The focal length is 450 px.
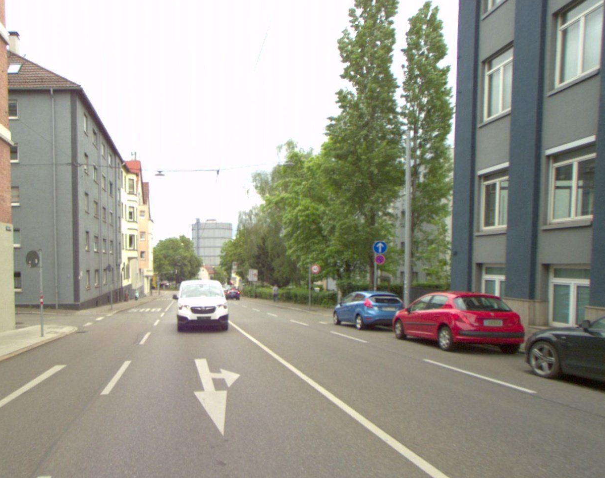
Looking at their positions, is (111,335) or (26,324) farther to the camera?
(26,324)

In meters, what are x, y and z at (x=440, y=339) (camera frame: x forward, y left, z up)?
(12.35, -3.21, -2.54)

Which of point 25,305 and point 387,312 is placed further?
point 25,305

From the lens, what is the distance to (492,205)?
19270 millimetres

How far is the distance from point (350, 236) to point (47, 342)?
20136 mm

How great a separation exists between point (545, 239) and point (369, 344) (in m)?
5.96

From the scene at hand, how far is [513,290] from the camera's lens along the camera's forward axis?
16.3 meters

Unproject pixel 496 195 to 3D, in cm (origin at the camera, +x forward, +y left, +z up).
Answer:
(1935, -664, 147)

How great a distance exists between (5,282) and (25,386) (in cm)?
903

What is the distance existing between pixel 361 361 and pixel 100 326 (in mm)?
13035

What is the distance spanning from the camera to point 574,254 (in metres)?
14.5

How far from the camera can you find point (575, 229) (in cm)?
1449

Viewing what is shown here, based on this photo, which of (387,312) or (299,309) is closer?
(387,312)

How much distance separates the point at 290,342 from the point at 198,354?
3362mm

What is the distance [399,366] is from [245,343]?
4542mm

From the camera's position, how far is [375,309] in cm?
1720

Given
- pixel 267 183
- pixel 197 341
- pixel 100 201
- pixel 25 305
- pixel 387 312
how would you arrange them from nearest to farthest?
pixel 197 341
pixel 387 312
pixel 25 305
pixel 100 201
pixel 267 183

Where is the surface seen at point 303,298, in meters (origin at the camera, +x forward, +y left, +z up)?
(40.16, 0.28, -5.19)

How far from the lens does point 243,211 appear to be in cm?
7872

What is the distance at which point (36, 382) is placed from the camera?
7.31m

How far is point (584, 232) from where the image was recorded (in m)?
14.3

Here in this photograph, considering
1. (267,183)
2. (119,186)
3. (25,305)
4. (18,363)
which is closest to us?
(18,363)

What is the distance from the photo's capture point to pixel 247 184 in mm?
51353
